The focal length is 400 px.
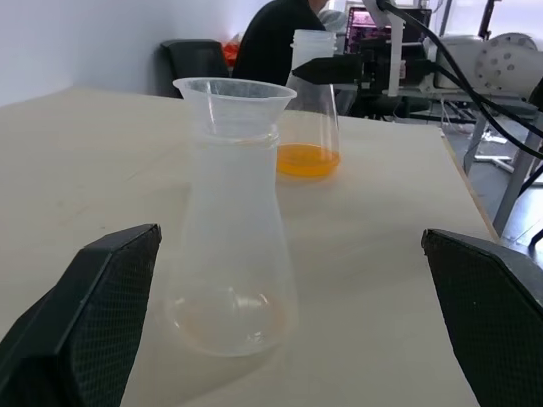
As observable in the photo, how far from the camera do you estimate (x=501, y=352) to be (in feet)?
0.224

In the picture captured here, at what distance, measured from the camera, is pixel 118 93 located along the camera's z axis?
2.798 ft

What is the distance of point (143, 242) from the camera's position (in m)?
0.089

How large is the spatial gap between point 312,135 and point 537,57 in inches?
8.57

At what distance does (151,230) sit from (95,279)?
32 mm

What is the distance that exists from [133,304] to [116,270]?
1.2 cm

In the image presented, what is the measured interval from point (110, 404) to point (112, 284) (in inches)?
0.84

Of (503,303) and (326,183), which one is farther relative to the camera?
(326,183)

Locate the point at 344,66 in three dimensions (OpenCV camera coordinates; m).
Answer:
(0.067, -0.126, 0.367)

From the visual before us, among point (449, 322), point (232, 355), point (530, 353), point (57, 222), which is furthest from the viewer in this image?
point (57, 222)

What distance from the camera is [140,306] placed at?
0.276ft

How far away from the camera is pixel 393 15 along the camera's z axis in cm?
35.0

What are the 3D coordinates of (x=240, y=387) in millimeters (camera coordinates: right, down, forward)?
(-17, 99, 209)

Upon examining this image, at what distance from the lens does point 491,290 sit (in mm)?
73

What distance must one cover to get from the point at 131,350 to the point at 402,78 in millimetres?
368

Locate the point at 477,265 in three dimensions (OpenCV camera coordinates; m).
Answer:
(0.041, 0.012, 0.078)

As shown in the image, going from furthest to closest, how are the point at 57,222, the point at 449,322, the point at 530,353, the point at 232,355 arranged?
1. the point at 57,222
2. the point at 232,355
3. the point at 449,322
4. the point at 530,353

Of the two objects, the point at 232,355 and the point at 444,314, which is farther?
the point at 232,355

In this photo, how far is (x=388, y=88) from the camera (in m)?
0.380

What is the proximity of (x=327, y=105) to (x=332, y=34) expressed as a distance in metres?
0.069

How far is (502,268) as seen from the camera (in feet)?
0.237

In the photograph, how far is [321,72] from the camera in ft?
1.229

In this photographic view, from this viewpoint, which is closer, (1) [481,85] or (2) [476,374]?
(2) [476,374]
